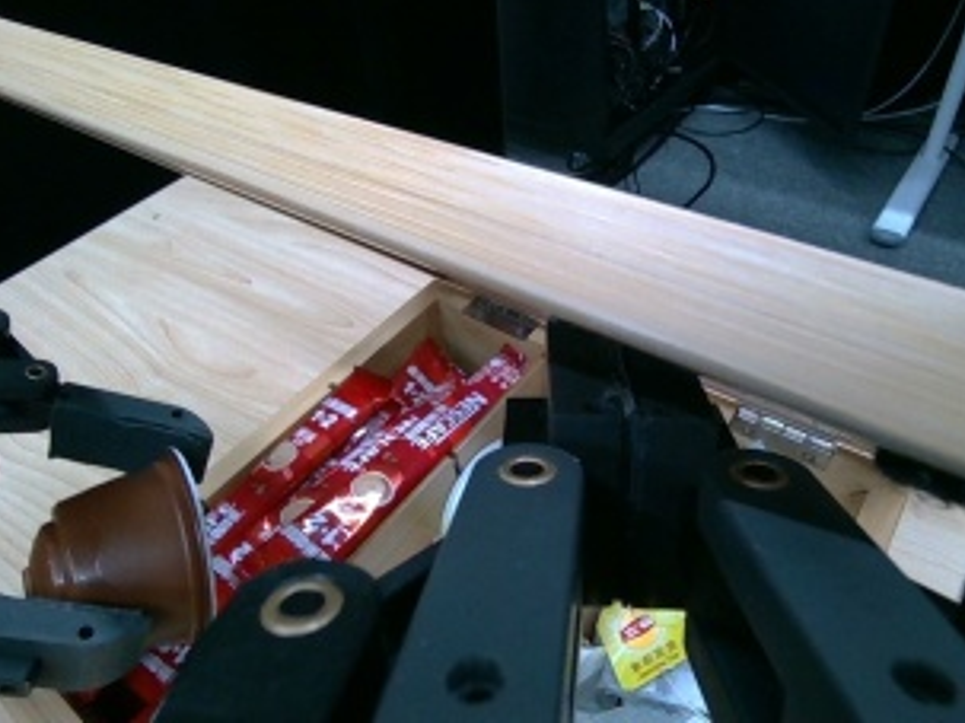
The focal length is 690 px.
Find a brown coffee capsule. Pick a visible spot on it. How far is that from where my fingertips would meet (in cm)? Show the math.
Where the fingertips would meet: pixel (601, 381), depth ≈ 11.2 cm
Brown coffee capsule: pixel (119, 546), depth ≈ 15.8 cm
Forward = object depth − fingertip depth = 15.8 − 11.2 = 4.6 cm
Right of the fingertips ≈ -10.7 cm
Down from the fingertips ≈ 4.1 cm
Distance = √(forward² + right² + down²) = √(4.6² + (-10.7)² + 4.1²) = 12.3 cm
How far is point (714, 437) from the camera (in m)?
0.08
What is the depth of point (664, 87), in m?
1.76
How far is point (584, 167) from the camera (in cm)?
164.2
